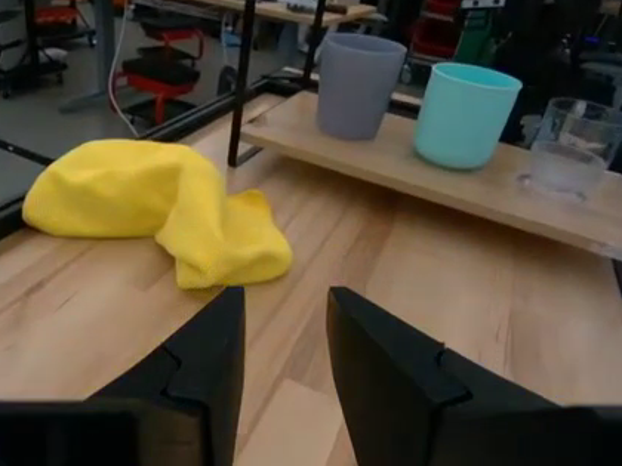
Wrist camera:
Q: Depth-wise, which is further back, pixel column 458, row 379 or pixel column 597, row 133?
A: Pixel column 597, row 133 sits farther back.
Q: Please compute the straight-line distance between pixel column 54, row 127 and pixel column 151, row 441.
A: They're about 2734 mm apart.
Q: Is pixel column 54, row 127 nearer the camera than pixel column 393, row 401 is? Reply YES or NO.
A: NO
Q: how far apart pixel column 393, row 401 and pixel column 299, row 340
A: Best guess: 258 mm.
Q: From where this photo was taken, how far away is pixel column 299, row 340?
A: It's about 326 mm away.
Q: What's the depth to pixel column 151, row 441?
A: Approximately 36 mm.
Q: How far away does pixel column 323, row 132 sit from the point where this was shot?
A: 549 mm.
